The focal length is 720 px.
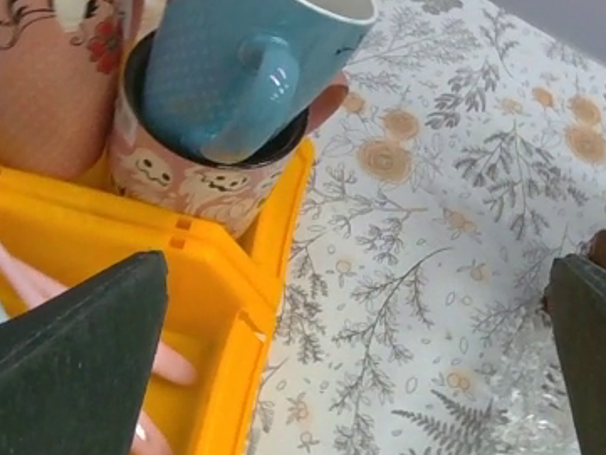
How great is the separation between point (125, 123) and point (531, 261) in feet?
0.96

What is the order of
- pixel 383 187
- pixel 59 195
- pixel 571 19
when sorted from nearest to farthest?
pixel 59 195
pixel 383 187
pixel 571 19

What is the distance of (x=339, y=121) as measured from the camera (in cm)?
52.1

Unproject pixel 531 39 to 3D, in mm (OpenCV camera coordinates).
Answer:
(210, -173, 635)

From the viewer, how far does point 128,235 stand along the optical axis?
0.34 meters

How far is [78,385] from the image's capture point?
0.365 ft

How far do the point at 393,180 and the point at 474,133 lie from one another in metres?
0.09

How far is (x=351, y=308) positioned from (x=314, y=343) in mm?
34

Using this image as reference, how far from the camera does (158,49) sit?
30.8 cm

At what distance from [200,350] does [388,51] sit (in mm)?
310

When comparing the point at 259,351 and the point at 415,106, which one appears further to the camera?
the point at 415,106

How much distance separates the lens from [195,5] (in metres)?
0.28

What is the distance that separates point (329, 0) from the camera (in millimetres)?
330

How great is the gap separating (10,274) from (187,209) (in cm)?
8.1

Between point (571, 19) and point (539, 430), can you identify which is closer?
point (539, 430)

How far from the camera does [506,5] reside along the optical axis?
690 mm

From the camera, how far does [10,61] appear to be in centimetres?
30.4

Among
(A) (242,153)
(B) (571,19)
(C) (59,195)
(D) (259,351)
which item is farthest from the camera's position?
(B) (571,19)

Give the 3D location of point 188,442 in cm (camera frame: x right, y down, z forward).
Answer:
(-5.0, 9.5, 33.5)

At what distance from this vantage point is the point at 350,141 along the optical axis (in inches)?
20.14

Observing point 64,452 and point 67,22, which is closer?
point 64,452

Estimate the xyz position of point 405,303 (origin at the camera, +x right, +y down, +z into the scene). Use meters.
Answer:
(0.064, 0.046, 0.445)

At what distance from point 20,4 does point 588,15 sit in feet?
1.87
